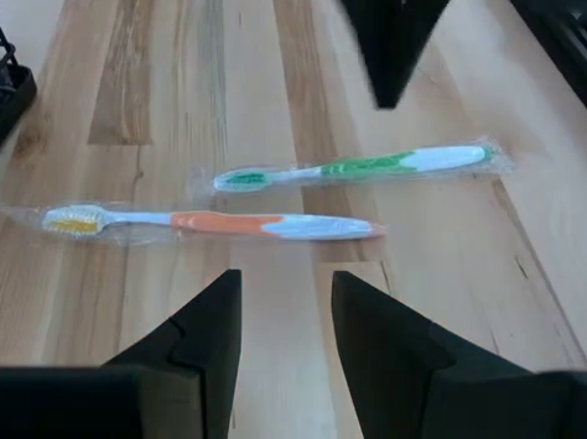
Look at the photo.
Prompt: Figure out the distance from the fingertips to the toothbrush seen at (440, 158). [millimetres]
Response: Right now, the toothbrush seen at (440, 158) is 193 millimetres from the gripper tips.

